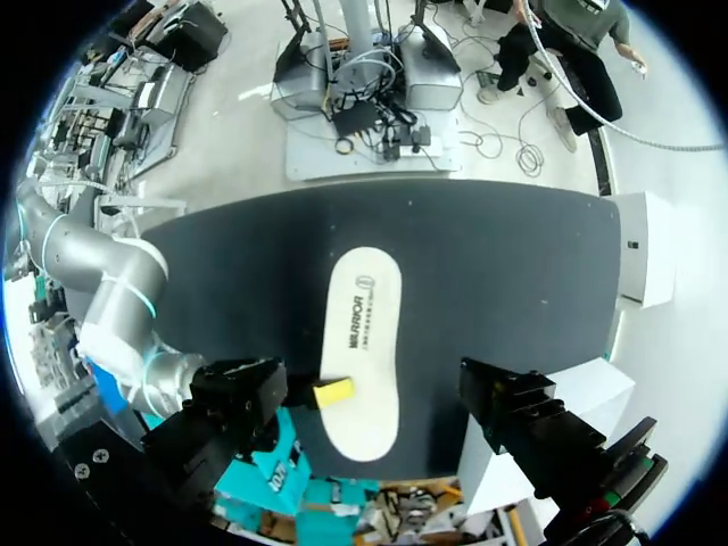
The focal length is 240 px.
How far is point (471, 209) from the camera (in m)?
0.344
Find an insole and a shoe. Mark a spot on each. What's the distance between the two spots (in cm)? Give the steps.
Insole: pixel (365, 287), depth ~ 21.8 cm
Shoe: pixel (489, 96), depth ~ 89.7 cm
Gap across the image ~ 119.7 cm
Depth gap = 89.7 - 21.8 = 67.9 cm
Distance = sqrt(gap across the image**2 + depth gap**2) = sqrt(119.7**2 + 67.9**2) = 137.6 cm
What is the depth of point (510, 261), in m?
0.351
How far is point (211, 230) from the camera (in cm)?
38.5
